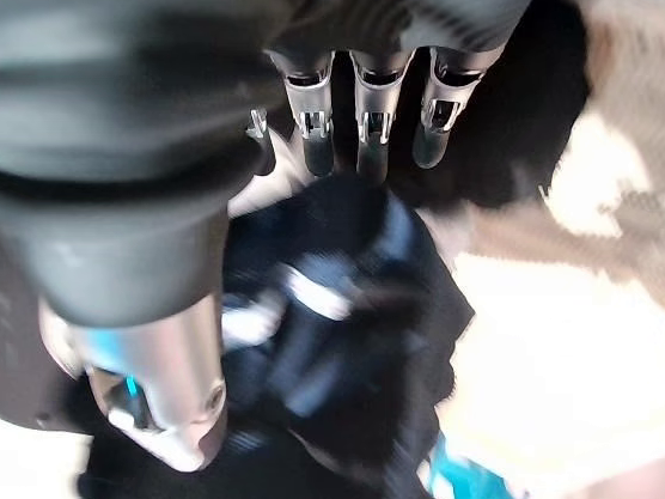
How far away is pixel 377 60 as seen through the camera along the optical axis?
0.11 m

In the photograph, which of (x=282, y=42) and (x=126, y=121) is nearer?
(x=126, y=121)

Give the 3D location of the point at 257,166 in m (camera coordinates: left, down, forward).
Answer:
(0.013, -0.014, 0.065)

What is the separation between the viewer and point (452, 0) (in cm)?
7.2

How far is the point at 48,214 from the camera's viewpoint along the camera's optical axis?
0.157ft

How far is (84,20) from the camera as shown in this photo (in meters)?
0.04

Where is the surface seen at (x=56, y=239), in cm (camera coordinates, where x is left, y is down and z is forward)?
(3.7, -0.1, 5.0)

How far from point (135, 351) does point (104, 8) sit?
0.172 ft

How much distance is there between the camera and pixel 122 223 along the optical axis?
51mm

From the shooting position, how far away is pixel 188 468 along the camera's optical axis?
0.09m

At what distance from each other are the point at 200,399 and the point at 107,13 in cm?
7.1

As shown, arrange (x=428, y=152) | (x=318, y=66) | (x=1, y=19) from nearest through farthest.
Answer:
1. (x=1, y=19)
2. (x=318, y=66)
3. (x=428, y=152)

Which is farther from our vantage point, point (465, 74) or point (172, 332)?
point (465, 74)

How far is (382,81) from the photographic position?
5.08 inches

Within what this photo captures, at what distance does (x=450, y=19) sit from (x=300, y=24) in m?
0.03

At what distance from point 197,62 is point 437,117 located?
0.11 meters

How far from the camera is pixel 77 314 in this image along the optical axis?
5.9 cm

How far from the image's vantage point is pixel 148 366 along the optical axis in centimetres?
7.0

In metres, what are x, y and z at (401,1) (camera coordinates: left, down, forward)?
(-0.013, -0.045, 0.071)

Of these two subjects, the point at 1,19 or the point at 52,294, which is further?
the point at 52,294

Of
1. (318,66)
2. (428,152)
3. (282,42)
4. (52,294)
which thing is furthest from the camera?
(428,152)

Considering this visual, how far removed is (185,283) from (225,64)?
0.112 ft
